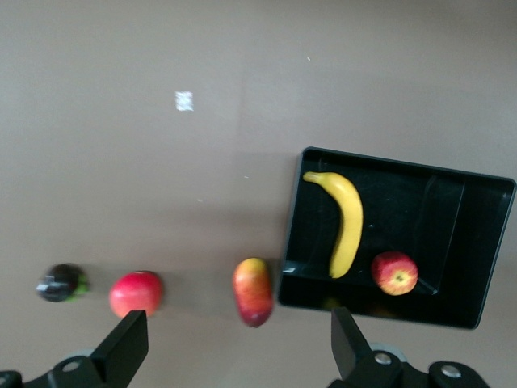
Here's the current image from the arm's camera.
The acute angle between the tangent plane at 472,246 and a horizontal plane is 89 degrees.
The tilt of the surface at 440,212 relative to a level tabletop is 1 degree.
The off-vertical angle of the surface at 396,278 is 82 degrees.
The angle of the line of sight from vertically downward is 9 degrees.
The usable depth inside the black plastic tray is 96 mm.
